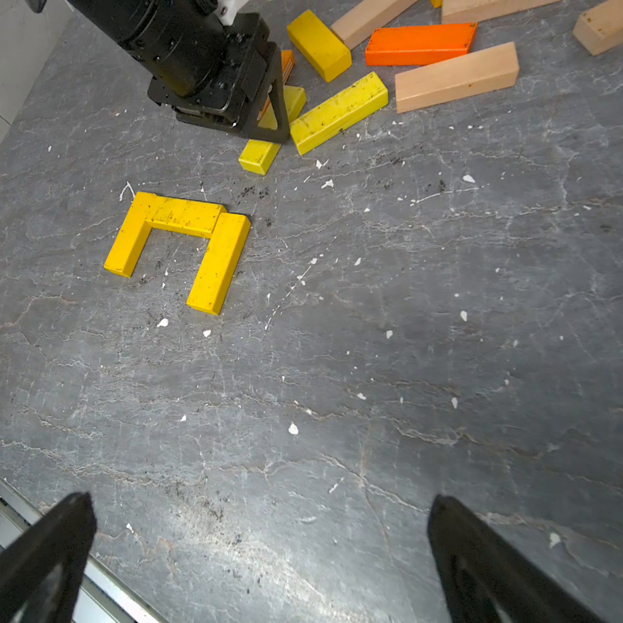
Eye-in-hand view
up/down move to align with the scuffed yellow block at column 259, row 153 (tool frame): up: 6.4 centimeters
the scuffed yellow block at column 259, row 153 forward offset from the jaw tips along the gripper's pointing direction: 30.8 centimeters
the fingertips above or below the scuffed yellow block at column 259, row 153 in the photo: below
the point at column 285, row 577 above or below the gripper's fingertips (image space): below
